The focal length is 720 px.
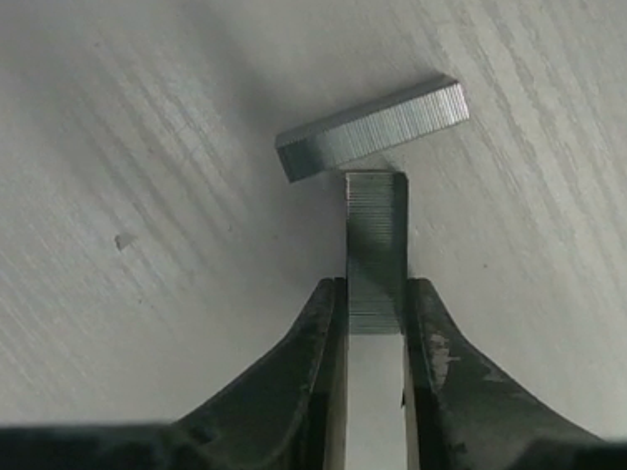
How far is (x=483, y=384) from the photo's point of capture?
9.0 cm

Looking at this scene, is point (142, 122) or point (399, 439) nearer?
point (142, 122)

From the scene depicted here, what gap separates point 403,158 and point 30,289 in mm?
81

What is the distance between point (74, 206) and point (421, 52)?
7.6 cm

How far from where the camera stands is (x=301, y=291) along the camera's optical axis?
15.5 centimetres

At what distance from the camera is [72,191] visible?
5.85 inches

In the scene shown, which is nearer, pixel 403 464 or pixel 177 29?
pixel 177 29

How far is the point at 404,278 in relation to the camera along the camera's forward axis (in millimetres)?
148

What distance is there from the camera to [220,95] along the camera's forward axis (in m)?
0.143

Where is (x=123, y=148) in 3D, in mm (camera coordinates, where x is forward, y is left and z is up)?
(146, 37, 17)

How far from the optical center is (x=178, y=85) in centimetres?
14.3

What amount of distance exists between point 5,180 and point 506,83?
0.102m

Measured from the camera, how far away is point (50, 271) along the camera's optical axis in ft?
0.503

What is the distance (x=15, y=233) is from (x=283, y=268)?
5.4cm

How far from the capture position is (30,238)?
0.496 feet

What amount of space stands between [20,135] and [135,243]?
1.19 inches

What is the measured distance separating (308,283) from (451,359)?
61 millimetres

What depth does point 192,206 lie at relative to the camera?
150 mm

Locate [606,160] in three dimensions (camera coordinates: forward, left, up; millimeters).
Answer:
(147, -62, 16)

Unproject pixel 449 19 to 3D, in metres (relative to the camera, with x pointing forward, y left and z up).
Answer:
(0.139, -0.027, 0.043)

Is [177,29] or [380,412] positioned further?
[380,412]
